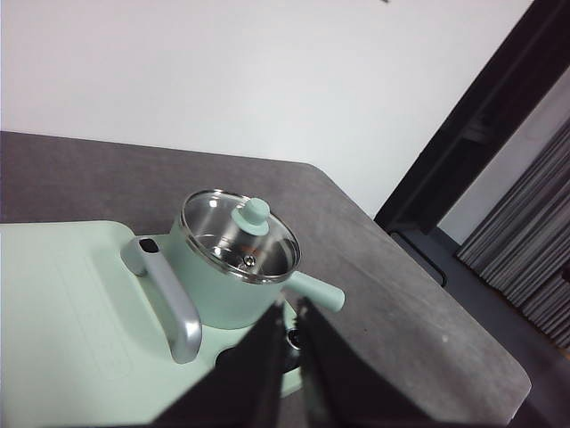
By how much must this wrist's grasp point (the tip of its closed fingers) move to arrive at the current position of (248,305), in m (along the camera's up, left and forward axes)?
(-0.074, 0.051, 0.335)

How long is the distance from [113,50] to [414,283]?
76.5 centimetres

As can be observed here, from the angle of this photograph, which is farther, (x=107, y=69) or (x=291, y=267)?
(x=107, y=69)

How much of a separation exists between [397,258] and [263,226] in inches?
23.96

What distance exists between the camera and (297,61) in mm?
922

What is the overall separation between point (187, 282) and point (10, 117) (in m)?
0.448

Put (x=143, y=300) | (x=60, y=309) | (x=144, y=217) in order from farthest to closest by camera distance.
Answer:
(x=144, y=217)
(x=143, y=300)
(x=60, y=309)

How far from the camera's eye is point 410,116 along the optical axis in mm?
1399

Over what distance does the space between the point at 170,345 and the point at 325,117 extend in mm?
866

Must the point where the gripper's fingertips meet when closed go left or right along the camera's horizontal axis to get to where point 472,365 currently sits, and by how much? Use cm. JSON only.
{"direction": "right", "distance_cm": 34.8}

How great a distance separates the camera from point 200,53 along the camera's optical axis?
0.761 metres

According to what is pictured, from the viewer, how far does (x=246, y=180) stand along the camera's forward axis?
92.7cm

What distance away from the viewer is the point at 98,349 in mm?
346

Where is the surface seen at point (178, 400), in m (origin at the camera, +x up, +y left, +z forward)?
(-0.034, 0.021, 0.074)

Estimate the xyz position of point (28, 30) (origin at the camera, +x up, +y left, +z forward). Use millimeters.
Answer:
(262, 375, 575)

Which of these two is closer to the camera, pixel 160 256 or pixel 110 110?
pixel 160 256

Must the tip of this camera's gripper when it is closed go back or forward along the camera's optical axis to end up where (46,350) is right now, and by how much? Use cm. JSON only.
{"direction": "forward", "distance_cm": 20.0}

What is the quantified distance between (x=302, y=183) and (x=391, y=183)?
709 mm

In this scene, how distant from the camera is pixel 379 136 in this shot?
137.3cm

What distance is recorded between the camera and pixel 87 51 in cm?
64.2

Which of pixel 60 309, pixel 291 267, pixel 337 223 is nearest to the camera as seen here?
pixel 60 309

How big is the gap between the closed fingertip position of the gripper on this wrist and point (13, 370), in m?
0.287

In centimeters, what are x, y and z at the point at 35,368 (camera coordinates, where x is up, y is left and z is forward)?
(-11.8, 19.6, 31.0)

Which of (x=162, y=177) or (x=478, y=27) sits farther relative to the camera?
(x=478, y=27)

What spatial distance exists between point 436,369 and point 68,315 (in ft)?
1.999

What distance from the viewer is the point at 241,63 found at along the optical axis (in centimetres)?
83.5

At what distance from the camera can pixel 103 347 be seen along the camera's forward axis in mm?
349
